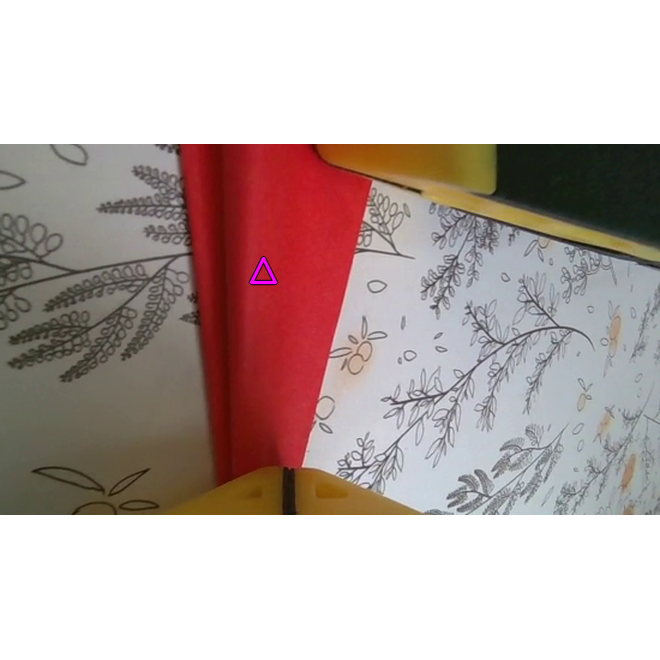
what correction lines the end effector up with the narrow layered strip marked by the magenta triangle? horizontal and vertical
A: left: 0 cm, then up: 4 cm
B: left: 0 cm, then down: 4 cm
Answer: A
